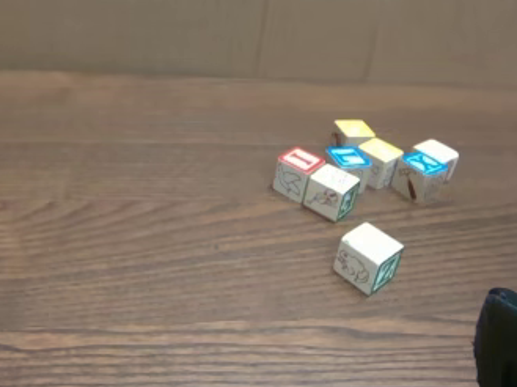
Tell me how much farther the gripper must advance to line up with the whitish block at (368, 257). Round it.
19 cm
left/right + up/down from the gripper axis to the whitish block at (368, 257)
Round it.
11 cm right / 14 cm down
